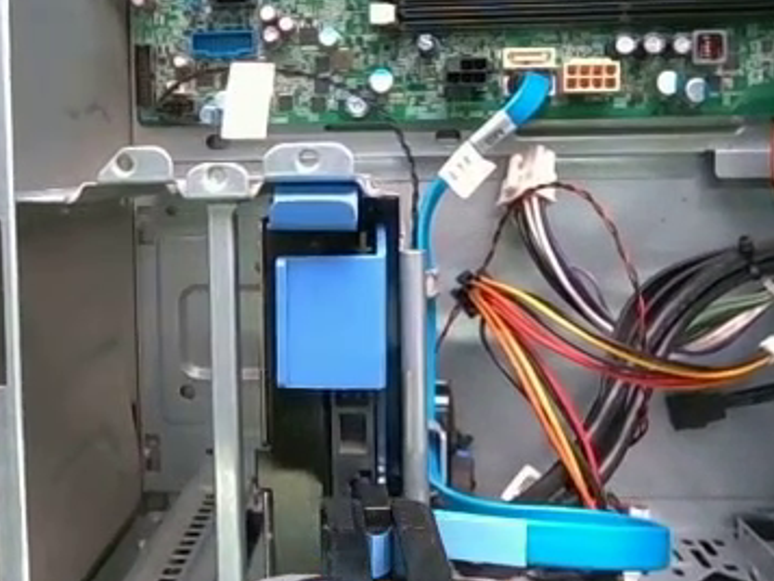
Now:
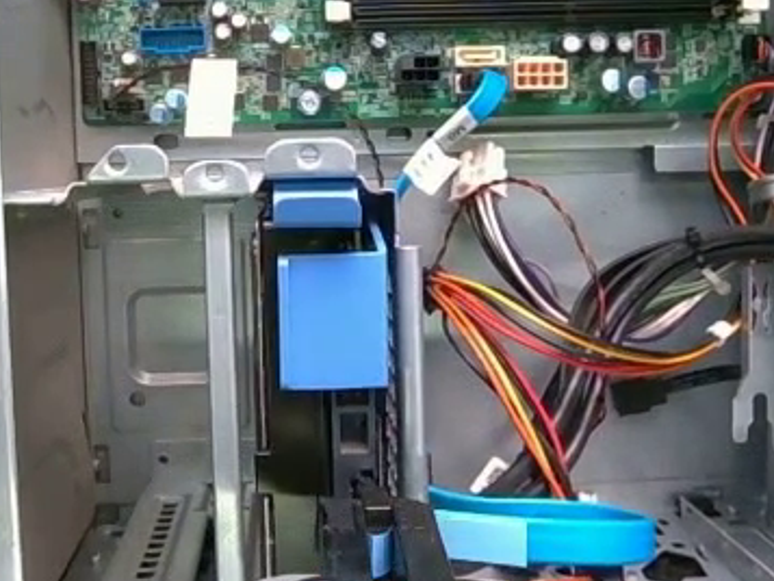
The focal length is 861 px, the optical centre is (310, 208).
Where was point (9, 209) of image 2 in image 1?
[22, 206]
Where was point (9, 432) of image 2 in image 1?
[18, 417]
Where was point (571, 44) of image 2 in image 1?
[624, 45]
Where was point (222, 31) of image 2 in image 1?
[269, 34]
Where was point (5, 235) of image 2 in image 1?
[17, 230]
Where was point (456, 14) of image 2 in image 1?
[505, 15]
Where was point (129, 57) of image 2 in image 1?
[180, 60]
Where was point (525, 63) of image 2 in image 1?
[576, 66]
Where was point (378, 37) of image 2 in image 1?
[424, 40]
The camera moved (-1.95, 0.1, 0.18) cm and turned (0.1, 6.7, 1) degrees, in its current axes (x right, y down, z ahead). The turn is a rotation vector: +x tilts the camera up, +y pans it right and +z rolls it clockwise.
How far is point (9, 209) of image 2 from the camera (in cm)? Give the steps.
In image 1: (22, 206)
Lens distortion: small
With the camera's turn undone = (22, 206) rotated by (-0.1, -6.7, -1) degrees = (-95, 214)
Parallax in x = -95 - 9 = -104 px
Pixels from centre = -95 - 310 = -405 px
Depth = (focal length * move right - pixels from centre * move ahead) / parallax = (861 * (-1.95) - (-405) * 0.18) / (-104) = (-1678.95 - (-72.9)) / (-104) = -1606.05 / (-104) = 15.4 cm
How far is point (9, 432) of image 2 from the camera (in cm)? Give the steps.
In image 1: (18, 417)
Lens distortion: small
With the camera's turn undone = (18, 417) rotated by (-0.1, -6.7, -1) degrees = (-96, 435)
Parallax in x = -96 - 9 = -105 px
Pixels from centre = -96 - 310 = -406 px
Depth = (focal length * move right - pixels from centre * move ahead) / parallax = (861 * (-1.95) - (-406) * 0.18) / (-105) = (-1678.95 - (-73.08)) / (-105) = -1605.87 / (-105) = 15.3 cm
